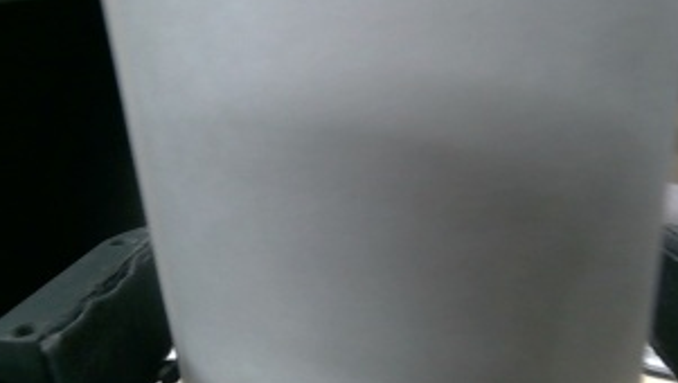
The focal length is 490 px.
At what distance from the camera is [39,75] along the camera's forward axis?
3.771 ft

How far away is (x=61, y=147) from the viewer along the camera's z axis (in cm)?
122.5

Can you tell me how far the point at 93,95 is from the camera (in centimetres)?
126.9

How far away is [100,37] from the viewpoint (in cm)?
125.4

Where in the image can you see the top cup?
(399, 203)

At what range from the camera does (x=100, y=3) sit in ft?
4.053

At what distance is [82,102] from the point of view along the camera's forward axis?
1.250 m
